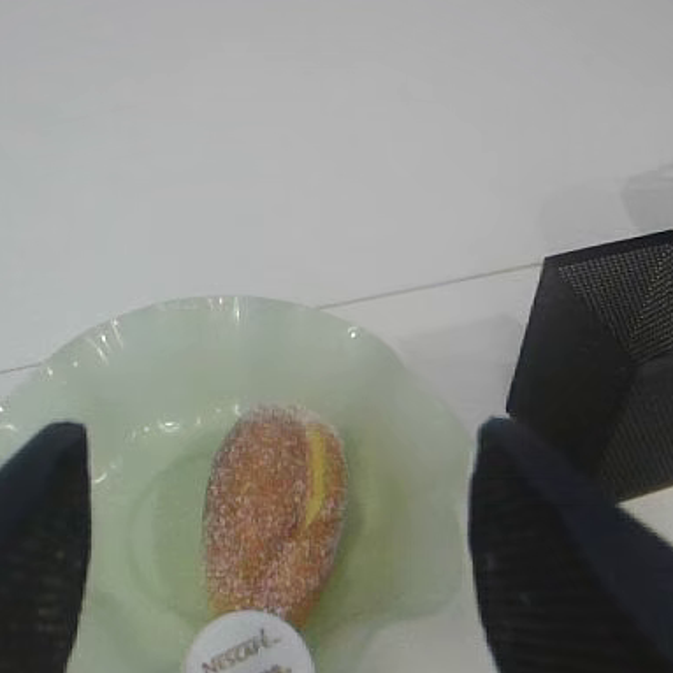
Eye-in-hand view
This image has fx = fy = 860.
How much farther forward along the gripper's pointing direction is the plate at (160, 380) than the fingertips (cm)? 29.5
How far apart sideways are the gripper tips and the plate at (160, 380), and in what direction (cm)? left: 5.9
How far would the fingers have to move in a straight line to touch the bread at (276, 480) (cm)? 24.8
